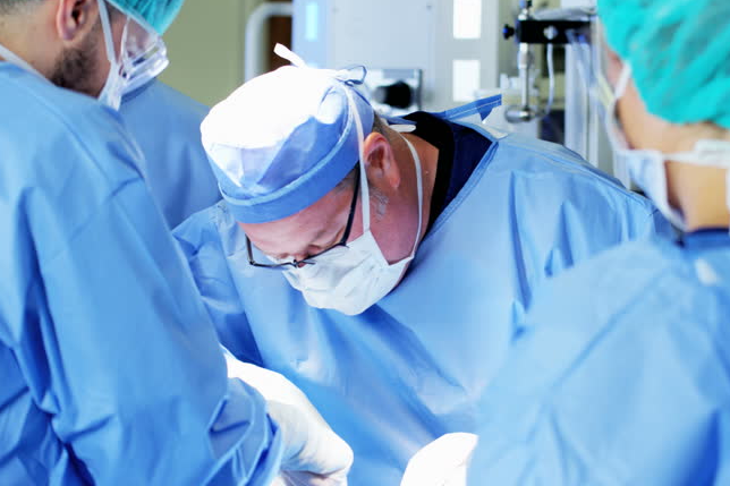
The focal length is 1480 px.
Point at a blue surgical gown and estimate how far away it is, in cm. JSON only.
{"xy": [171, 148], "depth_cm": 198.1}
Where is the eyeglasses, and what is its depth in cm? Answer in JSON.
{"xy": [321, 253], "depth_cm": 165.4}
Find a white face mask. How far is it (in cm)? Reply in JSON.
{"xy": [711, 155], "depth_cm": 120.7}
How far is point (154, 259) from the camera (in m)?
1.404
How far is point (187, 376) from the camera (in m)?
1.406
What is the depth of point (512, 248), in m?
1.702
